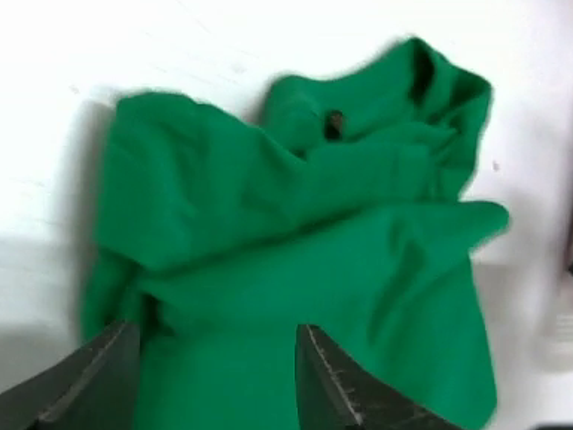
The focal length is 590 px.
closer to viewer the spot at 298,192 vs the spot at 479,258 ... spot at 298,192
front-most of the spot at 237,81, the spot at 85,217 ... spot at 85,217
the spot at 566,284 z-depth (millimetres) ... 532
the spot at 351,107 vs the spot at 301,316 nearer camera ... spot at 301,316
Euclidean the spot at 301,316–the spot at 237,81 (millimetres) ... 95
